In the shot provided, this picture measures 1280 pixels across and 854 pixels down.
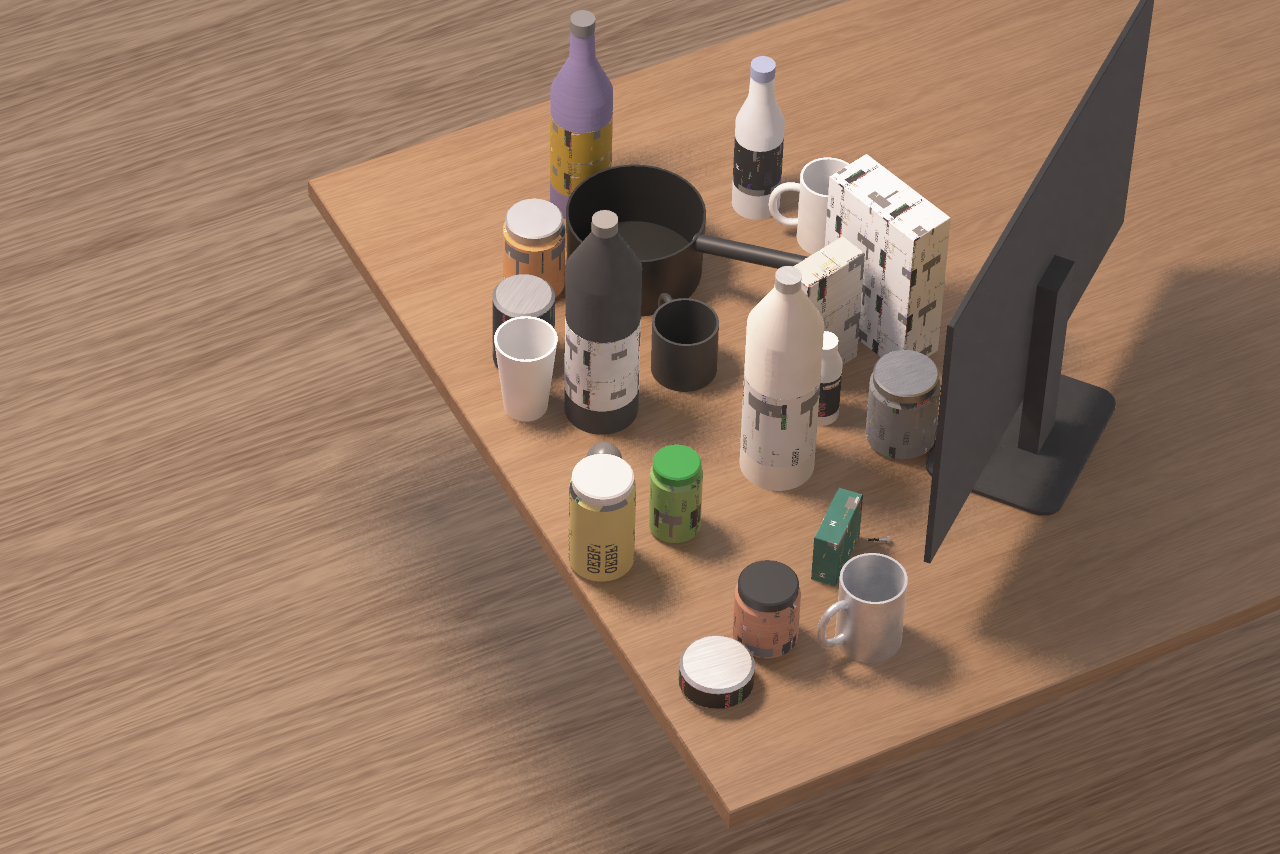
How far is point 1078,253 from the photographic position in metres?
5.194

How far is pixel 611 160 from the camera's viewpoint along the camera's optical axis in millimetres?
5458

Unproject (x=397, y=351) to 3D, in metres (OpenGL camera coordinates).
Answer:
(-0.346, 0.108, -6.335)

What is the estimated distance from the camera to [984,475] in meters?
5.197

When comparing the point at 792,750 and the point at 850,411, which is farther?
the point at 850,411

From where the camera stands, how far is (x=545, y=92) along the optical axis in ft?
22.028

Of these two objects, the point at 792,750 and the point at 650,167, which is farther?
the point at 650,167

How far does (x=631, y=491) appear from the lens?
5.004 metres

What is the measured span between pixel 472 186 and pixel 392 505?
0.739 m

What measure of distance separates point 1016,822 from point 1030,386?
0.840 m

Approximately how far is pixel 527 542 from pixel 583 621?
0.162m

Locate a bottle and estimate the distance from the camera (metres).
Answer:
(758, 144), 5.406 metres

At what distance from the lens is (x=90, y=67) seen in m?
6.732

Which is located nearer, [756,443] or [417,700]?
[756,443]

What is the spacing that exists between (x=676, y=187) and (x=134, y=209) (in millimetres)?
1352

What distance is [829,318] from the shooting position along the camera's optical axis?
5243 mm

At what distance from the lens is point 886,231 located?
5.193 meters

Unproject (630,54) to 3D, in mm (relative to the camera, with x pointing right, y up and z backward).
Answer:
(-14, 568, -6777)
